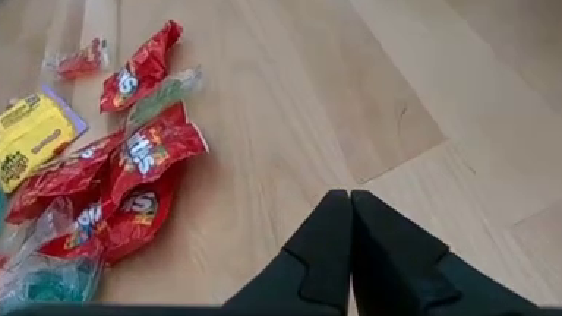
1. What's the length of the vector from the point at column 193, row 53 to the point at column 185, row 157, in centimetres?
Around 12.1 centimetres.
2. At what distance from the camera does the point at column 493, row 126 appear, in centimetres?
Around 21.3 centimetres.
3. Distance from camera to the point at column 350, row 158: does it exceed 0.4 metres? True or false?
False.
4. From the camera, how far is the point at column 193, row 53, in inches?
Around 14.3 inches.
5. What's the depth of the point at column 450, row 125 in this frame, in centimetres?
Around 22.4 centimetres.
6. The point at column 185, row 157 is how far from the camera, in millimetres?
Around 274 millimetres.
